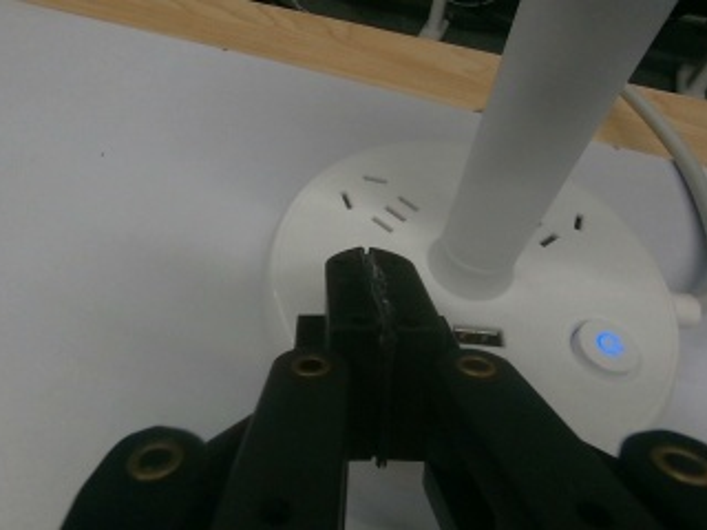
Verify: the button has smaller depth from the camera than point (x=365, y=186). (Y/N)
Y
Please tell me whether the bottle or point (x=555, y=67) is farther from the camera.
There isn't a bottle in this view.
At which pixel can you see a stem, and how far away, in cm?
(x=557, y=122), 9.2cm
